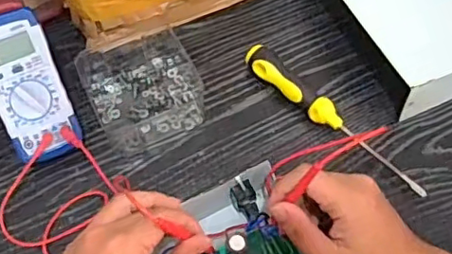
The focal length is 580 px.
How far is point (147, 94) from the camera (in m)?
0.57
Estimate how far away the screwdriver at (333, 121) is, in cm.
56.0
